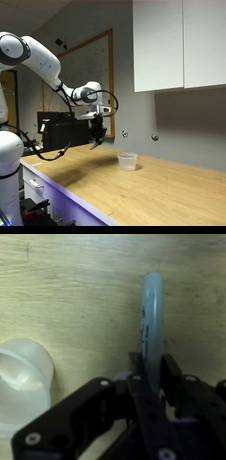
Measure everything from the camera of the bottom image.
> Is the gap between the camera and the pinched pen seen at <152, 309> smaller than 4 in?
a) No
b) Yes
a) No
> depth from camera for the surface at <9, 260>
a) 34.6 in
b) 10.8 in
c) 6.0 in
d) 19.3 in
b) 10.8 in
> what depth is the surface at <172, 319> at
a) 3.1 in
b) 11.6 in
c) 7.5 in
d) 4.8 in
b) 11.6 in
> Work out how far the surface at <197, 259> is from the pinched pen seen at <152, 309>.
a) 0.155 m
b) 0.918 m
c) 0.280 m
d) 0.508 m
a) 0.155 m
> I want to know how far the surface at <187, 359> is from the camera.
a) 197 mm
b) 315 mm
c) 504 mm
b) 315 mm
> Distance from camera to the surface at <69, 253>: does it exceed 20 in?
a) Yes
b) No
b) No
